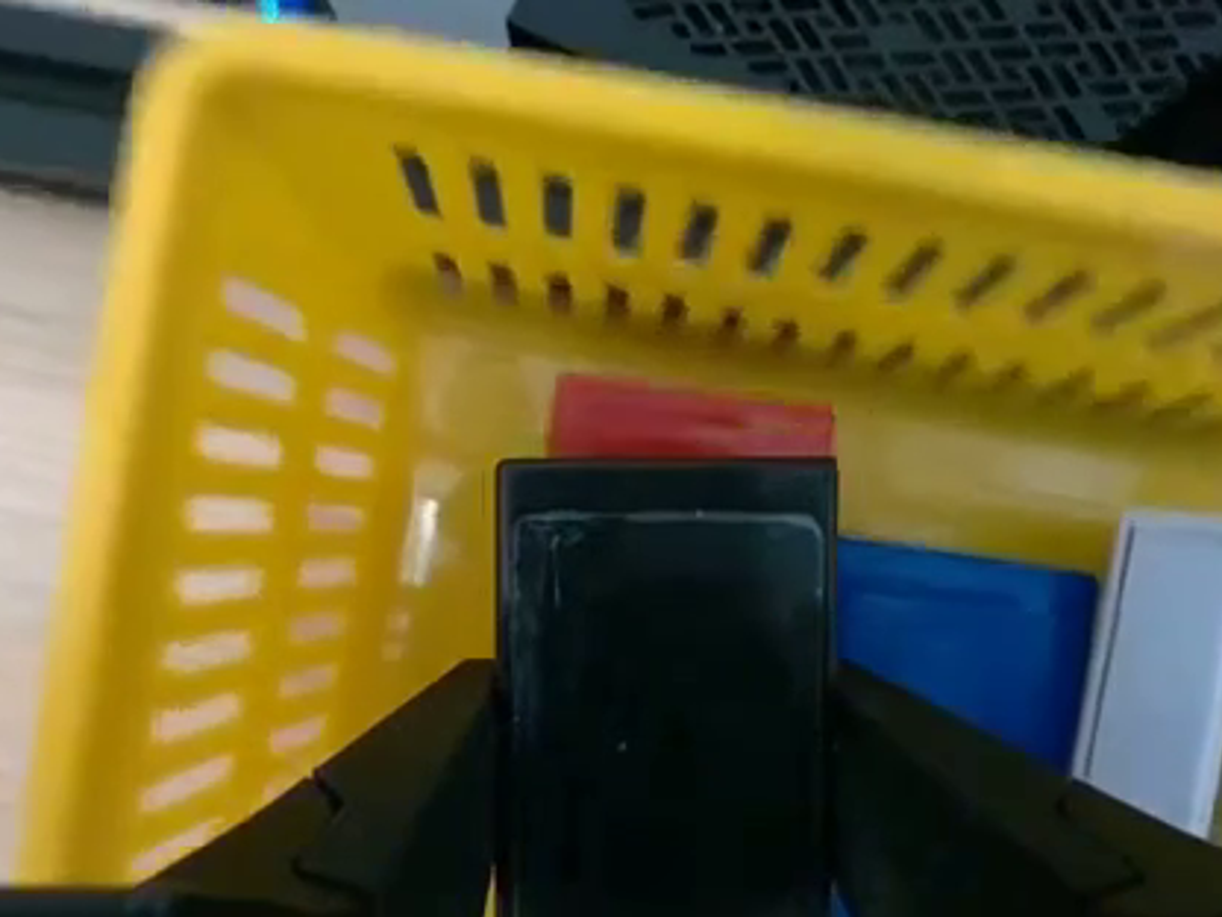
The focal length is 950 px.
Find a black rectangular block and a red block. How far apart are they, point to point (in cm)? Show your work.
Black rectangular block: at (671, 748), depth: about 9.5 cm
Red block: at (688, 418), depth: about 11.1 cm
Difference in the image plane: about 3.5 cm
Depth difference = 11.1 - 9.5 = 1.6 cm
Straight-line distance = sqrt(difference in the image plane^2 + depth difference^2) = sqrt(3.5^2 + 1.6^2) = 3.8 cm
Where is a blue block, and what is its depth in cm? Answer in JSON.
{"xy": [964, 630], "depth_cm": 11.8}
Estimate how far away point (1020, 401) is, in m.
0.125
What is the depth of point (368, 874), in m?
0.060
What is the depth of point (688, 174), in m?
0.083
